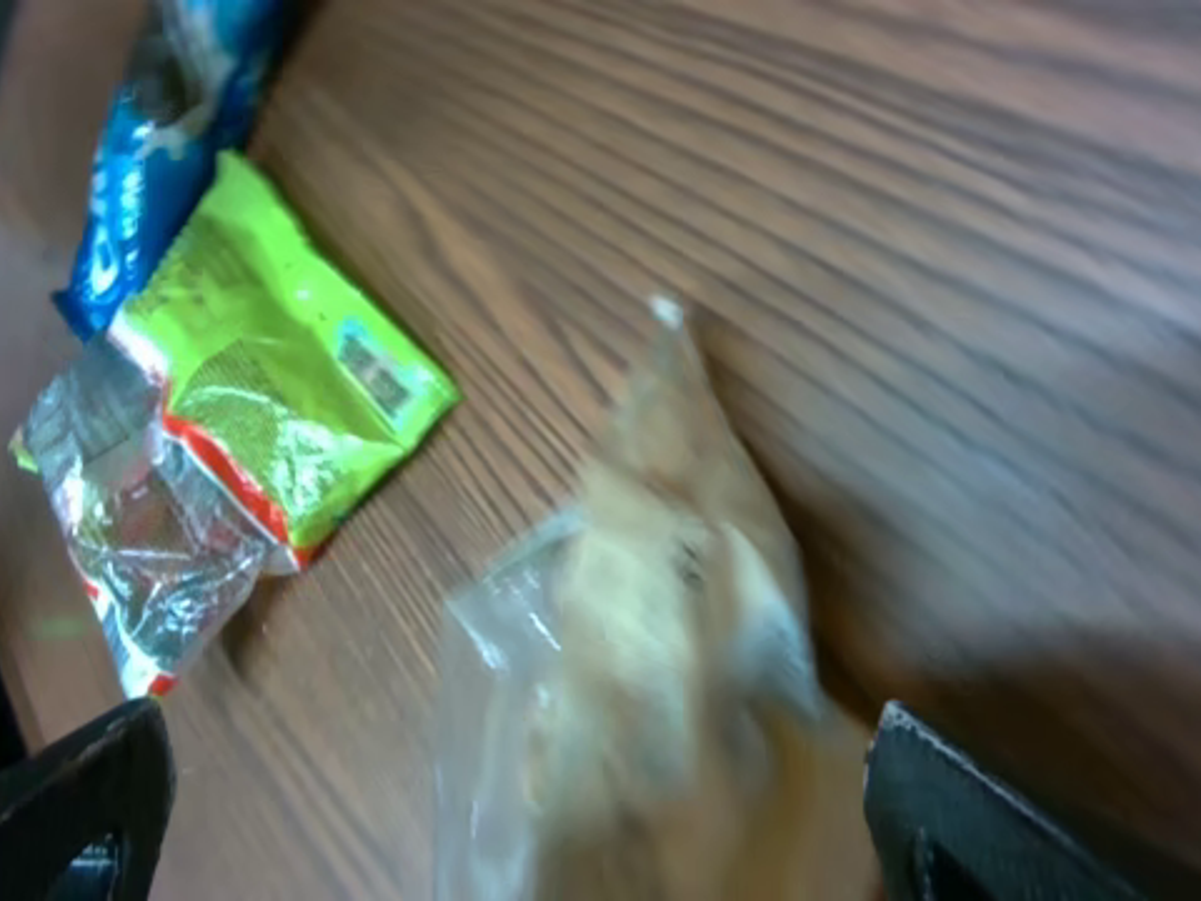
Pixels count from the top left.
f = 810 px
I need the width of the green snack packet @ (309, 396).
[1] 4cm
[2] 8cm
2
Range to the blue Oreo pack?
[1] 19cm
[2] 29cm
2
